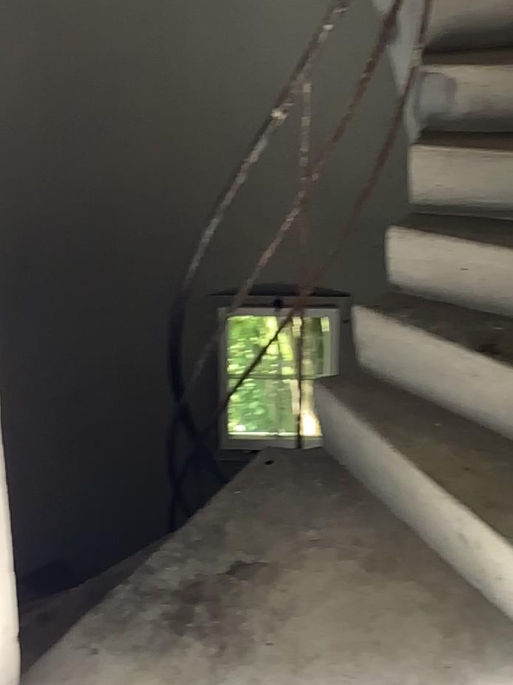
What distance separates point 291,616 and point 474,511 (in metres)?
0.43

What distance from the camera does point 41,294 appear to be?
442cm

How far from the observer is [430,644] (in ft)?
8.02

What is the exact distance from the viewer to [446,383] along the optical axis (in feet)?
9.39

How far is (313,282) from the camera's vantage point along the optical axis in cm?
472

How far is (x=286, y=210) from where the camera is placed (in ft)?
15.3

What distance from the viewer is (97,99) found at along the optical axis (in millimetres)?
4278

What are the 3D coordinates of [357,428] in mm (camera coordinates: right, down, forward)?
(251, 207, 2991)

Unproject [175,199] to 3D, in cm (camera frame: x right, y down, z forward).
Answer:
(-32, -55, 459)

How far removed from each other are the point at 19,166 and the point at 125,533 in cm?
165

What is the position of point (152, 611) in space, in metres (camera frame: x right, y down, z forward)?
(-0.21, 0.54, 2.51)

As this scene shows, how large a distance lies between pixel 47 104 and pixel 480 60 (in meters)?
1.73

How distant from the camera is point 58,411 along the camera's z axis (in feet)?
15.2

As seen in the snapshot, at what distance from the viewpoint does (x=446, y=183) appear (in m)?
3.04

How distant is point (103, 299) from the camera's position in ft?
15.2
